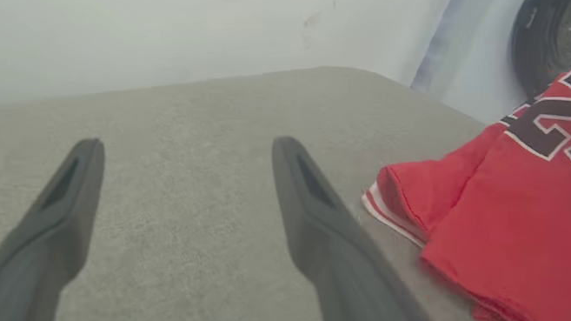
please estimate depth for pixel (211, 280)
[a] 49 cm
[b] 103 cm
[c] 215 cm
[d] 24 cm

d

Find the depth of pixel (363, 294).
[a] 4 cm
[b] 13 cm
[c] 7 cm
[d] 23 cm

c

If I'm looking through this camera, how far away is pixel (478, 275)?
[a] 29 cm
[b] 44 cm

a

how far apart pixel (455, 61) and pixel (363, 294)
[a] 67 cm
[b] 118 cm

b

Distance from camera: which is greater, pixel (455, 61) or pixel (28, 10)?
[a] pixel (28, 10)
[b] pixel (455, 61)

b

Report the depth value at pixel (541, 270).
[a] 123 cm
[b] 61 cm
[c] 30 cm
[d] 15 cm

c

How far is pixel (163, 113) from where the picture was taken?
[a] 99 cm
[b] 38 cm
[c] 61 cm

b

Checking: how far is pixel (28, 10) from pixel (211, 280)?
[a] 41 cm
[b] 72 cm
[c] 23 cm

a

